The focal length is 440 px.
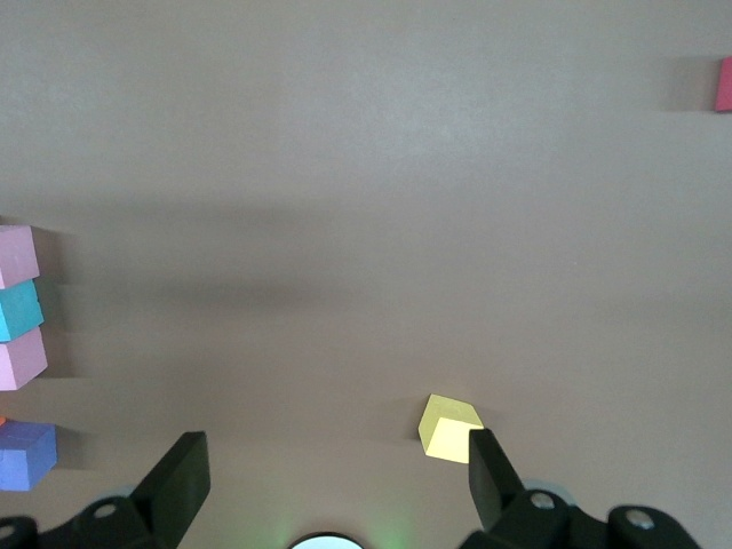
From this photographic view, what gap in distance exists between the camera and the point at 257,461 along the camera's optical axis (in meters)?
0.633

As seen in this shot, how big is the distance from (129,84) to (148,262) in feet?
0.678

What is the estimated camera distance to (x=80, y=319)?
56.2cm

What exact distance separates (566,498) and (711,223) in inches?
17.76

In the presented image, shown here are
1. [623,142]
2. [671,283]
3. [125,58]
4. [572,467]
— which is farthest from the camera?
[572,467]

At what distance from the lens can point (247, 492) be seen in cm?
64.5

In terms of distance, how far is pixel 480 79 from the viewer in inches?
20.20

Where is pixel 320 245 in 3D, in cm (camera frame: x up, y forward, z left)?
(3.9, 55.5, 6.0)

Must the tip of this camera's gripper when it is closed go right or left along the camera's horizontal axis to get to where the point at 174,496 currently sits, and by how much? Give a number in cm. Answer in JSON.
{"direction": "left", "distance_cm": 4.3}

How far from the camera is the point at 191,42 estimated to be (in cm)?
48.6

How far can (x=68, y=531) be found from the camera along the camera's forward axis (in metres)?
0.103

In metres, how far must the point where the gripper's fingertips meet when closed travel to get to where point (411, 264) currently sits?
0.416

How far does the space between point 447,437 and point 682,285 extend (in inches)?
14.97

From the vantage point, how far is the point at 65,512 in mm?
637

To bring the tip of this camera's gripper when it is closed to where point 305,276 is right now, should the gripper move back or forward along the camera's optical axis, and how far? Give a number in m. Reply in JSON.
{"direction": "forward", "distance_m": 0.400}

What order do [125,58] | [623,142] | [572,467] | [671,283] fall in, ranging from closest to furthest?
[125,58], [623,142], [671,283], [572,467]

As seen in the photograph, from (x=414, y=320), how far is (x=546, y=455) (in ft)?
0.990

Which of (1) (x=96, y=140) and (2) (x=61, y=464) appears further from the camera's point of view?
(2) (x=61, y=464)

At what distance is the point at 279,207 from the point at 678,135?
1.643 feet

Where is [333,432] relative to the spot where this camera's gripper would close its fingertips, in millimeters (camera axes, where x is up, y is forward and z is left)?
(-163, 464, 39)

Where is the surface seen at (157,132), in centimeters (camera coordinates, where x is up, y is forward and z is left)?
(16.7, 50.8, 24.5)

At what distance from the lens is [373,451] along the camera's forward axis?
0.639 m

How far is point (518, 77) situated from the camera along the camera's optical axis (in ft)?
1.690

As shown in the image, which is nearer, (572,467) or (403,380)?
(403,380)

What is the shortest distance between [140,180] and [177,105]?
99 millimetres

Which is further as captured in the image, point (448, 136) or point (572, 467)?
point (572, 467)

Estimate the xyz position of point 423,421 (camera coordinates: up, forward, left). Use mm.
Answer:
(-203, 617, -77)
